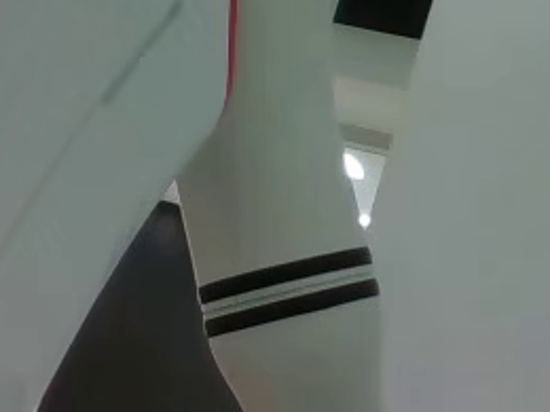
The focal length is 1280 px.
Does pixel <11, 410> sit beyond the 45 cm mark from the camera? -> Nope
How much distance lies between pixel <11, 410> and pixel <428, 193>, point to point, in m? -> Around 0.528 m
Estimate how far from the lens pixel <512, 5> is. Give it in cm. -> Around 84.5 cm
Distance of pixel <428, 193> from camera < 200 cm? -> Yep
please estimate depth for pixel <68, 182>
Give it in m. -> Around 0.328 m
